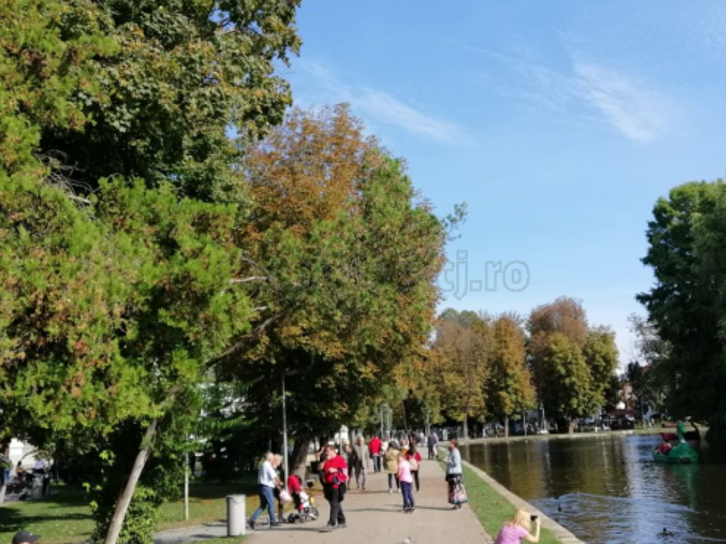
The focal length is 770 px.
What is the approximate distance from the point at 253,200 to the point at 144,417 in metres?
11.4

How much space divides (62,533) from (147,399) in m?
11.3

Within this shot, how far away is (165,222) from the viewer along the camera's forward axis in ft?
35.3

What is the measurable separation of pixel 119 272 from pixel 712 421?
5091 centimetres

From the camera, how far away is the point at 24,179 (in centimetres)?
840

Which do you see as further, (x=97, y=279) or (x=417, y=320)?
(x=417, y=320)

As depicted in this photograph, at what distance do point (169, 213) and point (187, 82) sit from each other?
4061 millimetres

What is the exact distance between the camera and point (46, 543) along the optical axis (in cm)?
1663

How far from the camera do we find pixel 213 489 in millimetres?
31730

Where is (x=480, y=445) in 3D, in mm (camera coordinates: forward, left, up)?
(76933, -11723, -17293)

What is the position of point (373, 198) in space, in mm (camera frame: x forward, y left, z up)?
(21768, -289, 2069)

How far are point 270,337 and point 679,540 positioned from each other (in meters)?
12.6

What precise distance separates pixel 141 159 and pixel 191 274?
6.66 metres

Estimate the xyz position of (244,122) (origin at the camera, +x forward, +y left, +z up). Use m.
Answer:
(17.06, 2.62, 3.30)

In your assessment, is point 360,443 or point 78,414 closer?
point 78,414

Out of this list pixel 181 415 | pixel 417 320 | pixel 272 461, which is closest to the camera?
pixel 181 415

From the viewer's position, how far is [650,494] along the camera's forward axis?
24.0 metres

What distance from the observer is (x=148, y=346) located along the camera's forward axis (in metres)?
10.1

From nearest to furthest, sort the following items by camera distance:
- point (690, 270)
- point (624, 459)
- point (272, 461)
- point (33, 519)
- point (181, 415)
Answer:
point (181, 415), point (272, 461), point (33, 519), point (624, 459), point (690, 270)

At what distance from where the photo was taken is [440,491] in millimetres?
25406

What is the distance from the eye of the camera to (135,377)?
366 inches

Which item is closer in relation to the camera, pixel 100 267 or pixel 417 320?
pixel 100 267

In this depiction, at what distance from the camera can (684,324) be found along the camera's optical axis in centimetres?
5126
